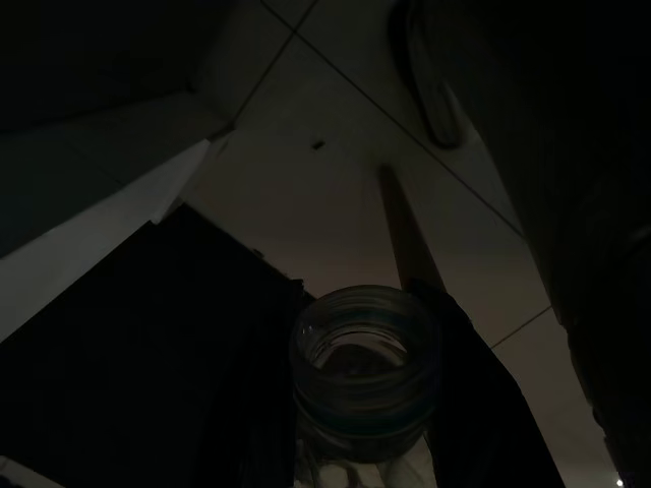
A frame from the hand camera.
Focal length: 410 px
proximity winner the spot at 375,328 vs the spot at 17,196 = spot at 375,328
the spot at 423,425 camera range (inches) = 2.9
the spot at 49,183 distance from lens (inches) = 10.8
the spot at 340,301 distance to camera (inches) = 3.6
